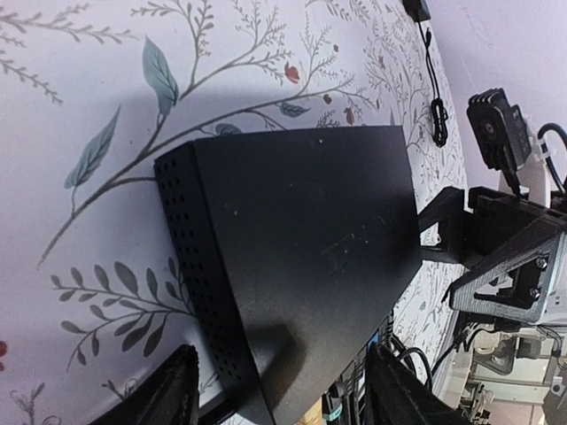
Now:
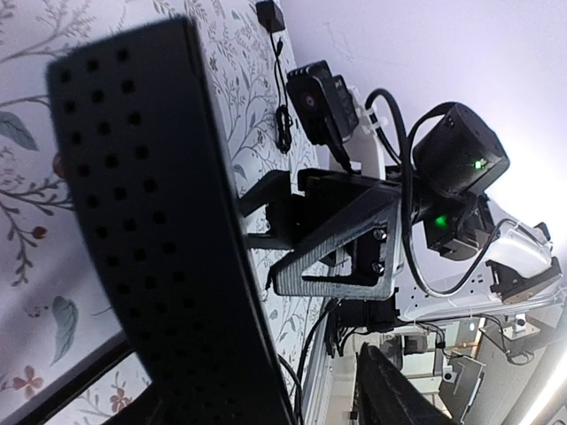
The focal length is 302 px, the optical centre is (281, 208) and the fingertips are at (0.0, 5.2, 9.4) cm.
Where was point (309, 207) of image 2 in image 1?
[476, 224]
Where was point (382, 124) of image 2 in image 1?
[551, 153]
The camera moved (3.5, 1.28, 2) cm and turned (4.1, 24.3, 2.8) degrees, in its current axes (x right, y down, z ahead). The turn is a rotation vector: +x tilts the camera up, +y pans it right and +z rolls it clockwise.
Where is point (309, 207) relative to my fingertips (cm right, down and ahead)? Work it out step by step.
In image 1: (476, 224)
Lens distortion: too large to triangulate
Depth ≈ 23.5 cm
Right of the camera = (x - centre x) * depth / focal length = (309 - 281) * 23.5 / 302 = 2.2 cm
Down from the camera = (y - centre y) * depth / focal length = (207 - 208) * 23.5 / 302 = -0.1 cm
Offset = (right, down, depth) - fingertips = (2.2, -0.1, 23.5) - (0.0, 5.2, 9.4) = (2.2, -5.3, 14.1) cm
Would closing now pinch that exact spot? no
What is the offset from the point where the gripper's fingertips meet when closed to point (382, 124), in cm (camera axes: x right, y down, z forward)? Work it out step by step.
In image 1: (551, 153)
Lens distortion: too large to triangulate
Depth ≈ 18.7 cm
Right of the camera ≈ 6.7 cm
Down from the camera ≈ -5.5 cm
Offset = (right, down, depth) - fingertips = (6.7, -5.5, 18.7) - (0.0, 5.2, 9.4) = (6.7, -10.7, 9.3) cm
Would closing now pinch that exact spot? no
